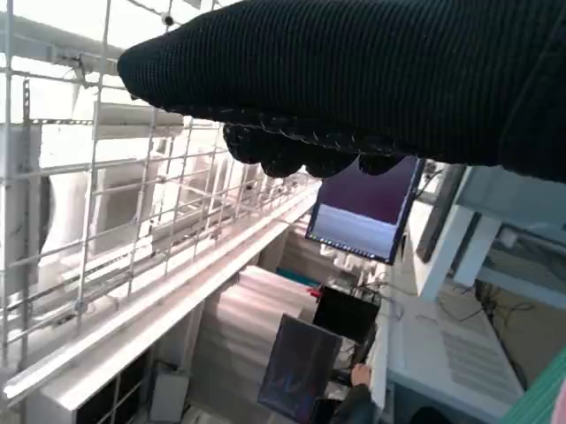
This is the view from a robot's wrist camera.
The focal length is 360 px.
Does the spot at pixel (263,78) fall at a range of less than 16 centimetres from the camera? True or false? true
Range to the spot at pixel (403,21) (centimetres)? 5.6 centimetres
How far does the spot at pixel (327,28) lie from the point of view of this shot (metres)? 0.061 metres
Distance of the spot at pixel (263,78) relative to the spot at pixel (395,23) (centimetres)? 2.4 centimetres
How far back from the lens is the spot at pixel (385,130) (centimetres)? 6.2 centimetres
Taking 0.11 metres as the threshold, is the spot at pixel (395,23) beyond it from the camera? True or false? false
